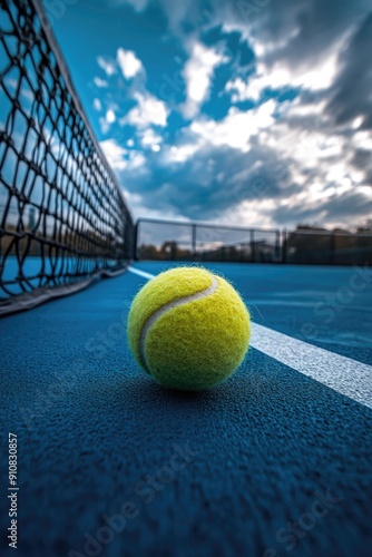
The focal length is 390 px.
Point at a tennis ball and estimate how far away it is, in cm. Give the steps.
Location: (188, 329)
Edges: (147, 283), (229, 374)
Span in the image = √((229 - 147)² + (374 - 283)²) = 122 px
Real span ≈ 6.7 cm
Depth = focal length · real span / span in the image = 390 · 6.7 / 122 = 21.4 cm
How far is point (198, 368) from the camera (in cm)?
20.2
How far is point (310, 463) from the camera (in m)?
0.15
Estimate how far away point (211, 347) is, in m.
0.20
